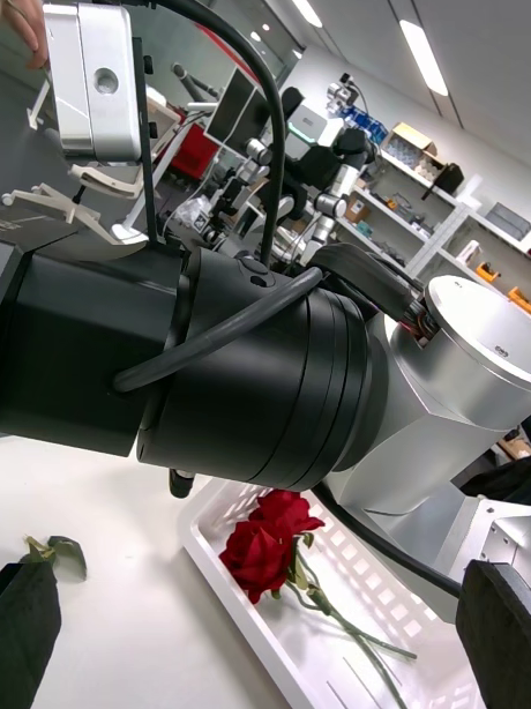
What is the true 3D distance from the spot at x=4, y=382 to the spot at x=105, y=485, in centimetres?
44.9
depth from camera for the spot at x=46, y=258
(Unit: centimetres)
13.0
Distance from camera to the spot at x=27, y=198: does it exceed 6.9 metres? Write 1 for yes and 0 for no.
0
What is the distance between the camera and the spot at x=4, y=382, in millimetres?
125
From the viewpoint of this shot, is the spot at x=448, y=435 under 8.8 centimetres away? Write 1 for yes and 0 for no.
0
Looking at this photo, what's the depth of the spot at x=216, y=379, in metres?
0.140
